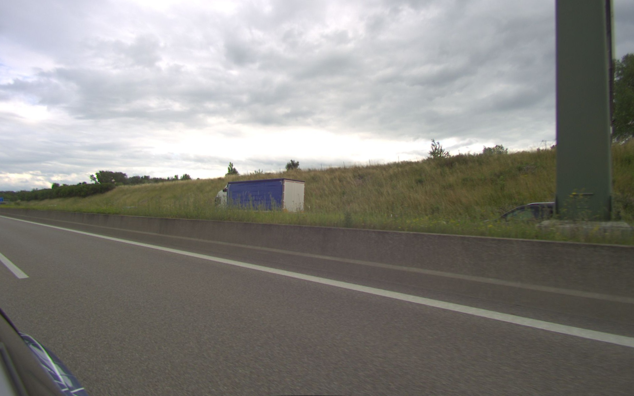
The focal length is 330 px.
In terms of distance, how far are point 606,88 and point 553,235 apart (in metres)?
2.86

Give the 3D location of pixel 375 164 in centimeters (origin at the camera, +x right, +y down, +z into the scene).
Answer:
(981, -487, 5064)

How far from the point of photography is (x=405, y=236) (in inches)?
232

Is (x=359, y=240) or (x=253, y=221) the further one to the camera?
(x=253, y=221)

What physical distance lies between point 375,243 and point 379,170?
4295 centimetres

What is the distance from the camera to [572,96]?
5.95 metres

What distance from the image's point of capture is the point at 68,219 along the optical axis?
21.5m

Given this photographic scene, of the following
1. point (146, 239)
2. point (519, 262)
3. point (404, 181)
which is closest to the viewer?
point (519, 262)

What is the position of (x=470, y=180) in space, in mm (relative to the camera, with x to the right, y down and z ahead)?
(17346, -1774, 36070)

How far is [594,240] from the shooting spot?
423 centimetres

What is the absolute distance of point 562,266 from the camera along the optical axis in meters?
4.37

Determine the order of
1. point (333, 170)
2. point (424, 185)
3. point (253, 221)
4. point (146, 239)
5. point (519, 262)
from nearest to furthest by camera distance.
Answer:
point (519, 262) < point (253, 221) < point (146, 239) < point (424, 185) < point (333, 170)

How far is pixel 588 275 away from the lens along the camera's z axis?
416 cm

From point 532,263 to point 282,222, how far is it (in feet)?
18.2

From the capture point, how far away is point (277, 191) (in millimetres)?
27284

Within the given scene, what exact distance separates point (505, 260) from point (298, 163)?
232 ft

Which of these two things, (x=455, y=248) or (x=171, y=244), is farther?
(x=171, y=244)

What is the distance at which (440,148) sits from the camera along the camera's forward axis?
5232 cm

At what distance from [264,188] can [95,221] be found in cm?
1327

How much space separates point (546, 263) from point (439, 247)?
1.46 meters

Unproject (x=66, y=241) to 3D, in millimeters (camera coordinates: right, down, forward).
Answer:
(-9837, 1743, 13185)

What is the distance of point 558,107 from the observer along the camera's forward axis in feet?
20.5

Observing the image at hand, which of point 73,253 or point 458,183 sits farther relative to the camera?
point 458,183
